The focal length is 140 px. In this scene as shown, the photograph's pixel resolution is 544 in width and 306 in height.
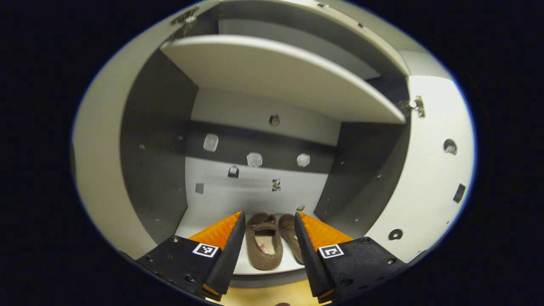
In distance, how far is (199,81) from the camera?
0.797 ft

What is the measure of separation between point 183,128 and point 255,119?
0.194 m

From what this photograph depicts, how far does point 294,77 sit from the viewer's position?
0.187 metres

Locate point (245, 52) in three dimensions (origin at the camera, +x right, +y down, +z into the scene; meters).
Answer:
(-0.036, -0.147, 0.124)

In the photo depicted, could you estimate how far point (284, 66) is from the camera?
0.155m

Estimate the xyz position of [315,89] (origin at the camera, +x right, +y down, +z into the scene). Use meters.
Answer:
(0.077, -0.137, 0.218)

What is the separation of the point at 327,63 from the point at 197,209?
1.704ft

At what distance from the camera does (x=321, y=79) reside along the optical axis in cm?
16.7

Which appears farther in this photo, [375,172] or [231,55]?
[375,172]

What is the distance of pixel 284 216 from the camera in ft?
1.187

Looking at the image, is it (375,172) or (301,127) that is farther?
(301,127)

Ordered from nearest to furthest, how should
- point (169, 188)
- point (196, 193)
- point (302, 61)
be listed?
point (302, 61)
point (169, 188)
point (196, 193)

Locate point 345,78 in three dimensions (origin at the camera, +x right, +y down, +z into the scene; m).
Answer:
(0.101, -0.121, 0.143)

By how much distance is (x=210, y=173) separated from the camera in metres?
0.359

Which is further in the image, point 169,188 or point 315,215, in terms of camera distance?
point 315,215

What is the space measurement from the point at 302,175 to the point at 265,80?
0.340m

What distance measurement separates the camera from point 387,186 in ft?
0.744

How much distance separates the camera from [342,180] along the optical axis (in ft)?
1.259

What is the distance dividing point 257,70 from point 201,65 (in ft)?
0.332

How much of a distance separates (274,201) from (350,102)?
39.6 centimetres

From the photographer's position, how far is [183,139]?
0.971ft

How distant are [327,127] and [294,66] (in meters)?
0.312

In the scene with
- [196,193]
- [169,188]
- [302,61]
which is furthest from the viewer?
[196,193]
